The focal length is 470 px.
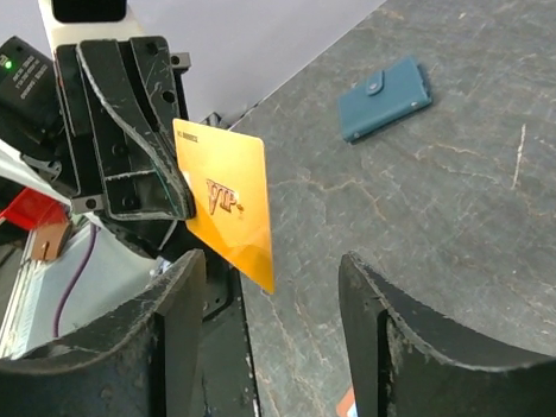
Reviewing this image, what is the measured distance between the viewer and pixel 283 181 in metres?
0.59

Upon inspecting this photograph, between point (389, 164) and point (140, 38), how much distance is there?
0.31m

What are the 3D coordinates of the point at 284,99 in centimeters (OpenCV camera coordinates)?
(1.0, -16.5, 70.0)

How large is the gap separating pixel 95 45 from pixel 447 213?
1.031ft

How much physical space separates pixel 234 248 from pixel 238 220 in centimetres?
1.4

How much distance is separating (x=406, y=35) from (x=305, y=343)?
0.41 m

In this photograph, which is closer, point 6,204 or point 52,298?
point 52,298

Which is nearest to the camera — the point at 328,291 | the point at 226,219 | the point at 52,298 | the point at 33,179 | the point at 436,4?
the point at 226,219

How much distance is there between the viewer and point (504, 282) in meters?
0.35

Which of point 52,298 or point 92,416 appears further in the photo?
point 52,298

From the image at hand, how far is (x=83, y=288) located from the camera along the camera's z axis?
0.78 metres

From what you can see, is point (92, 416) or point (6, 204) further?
point (6, 204)

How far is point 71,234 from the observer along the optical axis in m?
0.93

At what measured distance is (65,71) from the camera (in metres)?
0.26

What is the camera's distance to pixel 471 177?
0.42 m

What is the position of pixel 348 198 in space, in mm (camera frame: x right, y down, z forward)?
(76, -10, 505)

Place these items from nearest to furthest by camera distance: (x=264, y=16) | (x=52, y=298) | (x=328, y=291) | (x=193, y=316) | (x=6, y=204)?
(x=193, y=316)
(x=328, y=291)
(x=264, y=16)
(x=52, y=298)
(x=6, y=204)

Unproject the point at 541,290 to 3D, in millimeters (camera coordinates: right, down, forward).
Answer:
(189, 59, 333)

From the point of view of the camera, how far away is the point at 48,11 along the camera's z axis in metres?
0.26

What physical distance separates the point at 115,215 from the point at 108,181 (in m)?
0.02

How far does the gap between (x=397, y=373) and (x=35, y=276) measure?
3.315 feet

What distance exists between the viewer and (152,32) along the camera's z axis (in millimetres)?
717

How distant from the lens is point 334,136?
0.58m
